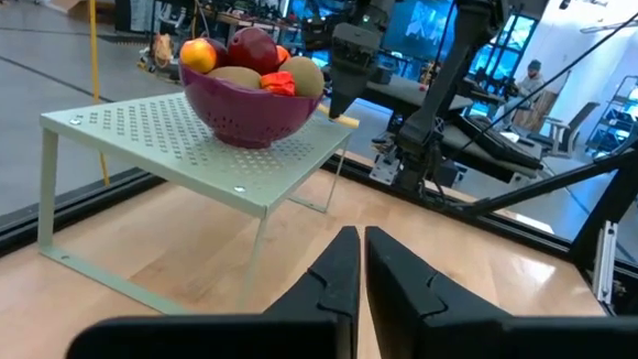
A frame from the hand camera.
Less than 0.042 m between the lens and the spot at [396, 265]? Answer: No
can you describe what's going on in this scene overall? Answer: a black gripper is over a light wooden tabletop, facing a raised stand with a bowl of fruit on it. another robot arm is reaching in near the bowl. behind that is a busy workshop-like room with equipment, chairs, big windows and a person in the distance.
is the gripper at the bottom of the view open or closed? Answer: closed, or very nearly
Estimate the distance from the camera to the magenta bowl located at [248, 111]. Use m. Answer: 0.317 m
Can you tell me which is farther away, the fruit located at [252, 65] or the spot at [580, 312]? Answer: The spot at [580, 312]
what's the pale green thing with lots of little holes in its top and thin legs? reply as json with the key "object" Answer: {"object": "small metal shelf rack"}
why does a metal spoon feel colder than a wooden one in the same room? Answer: metal conducts heat away from your hand faster than wood does.
